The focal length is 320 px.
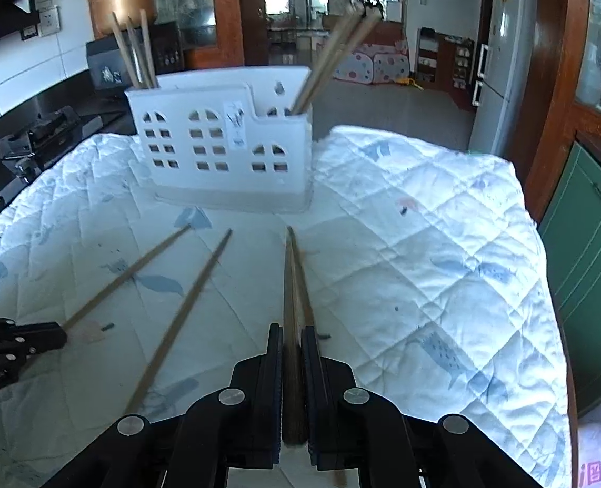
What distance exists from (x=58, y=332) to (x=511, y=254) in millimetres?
439

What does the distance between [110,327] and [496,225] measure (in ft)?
1.341

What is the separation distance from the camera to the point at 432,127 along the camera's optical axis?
258.8cm

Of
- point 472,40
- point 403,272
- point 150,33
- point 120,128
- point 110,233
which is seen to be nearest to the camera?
point 403,272

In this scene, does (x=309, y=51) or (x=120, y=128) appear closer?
(x=120, y=128)

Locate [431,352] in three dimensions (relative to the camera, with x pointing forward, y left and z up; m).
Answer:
(0.221, -0.100, -0.081)

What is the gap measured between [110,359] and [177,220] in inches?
6.95

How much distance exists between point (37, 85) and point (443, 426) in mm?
1348

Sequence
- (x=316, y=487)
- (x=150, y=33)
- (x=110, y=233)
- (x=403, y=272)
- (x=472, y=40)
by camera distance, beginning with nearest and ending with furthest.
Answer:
(x=316, y=487) < (x=403, y=272) < (x=110, y=233) < (x=150, y=33) < (x=472, y=40)

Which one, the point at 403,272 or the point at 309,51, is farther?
the point at 309,51

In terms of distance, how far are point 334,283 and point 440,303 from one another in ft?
0.311

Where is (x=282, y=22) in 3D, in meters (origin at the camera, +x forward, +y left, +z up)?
(4.233, 0.246, 3.485)

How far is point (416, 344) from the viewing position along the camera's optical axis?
22.8 cm

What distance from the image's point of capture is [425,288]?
0.883 feet

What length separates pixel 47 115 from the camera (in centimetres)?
70.1

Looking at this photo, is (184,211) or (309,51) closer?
(184,211)

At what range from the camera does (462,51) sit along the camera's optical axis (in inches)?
125.09

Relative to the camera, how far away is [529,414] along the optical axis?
17.2 centimetres

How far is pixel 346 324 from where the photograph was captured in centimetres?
24.4

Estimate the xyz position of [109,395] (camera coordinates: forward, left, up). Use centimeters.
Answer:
(19.2, 14.2, -11.2)

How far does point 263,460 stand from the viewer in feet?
0.208

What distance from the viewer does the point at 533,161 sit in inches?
37.60

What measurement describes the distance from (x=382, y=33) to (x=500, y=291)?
4651mm
